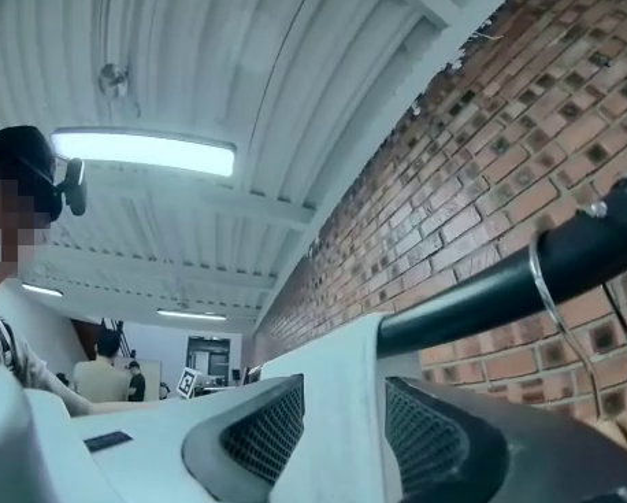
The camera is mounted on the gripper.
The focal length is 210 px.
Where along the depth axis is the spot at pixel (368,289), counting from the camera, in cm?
80.6 cm.

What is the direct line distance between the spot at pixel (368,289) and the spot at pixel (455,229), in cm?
About 41.9 cm apart.

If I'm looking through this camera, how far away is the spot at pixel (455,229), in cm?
I'd say 48.6 cm.

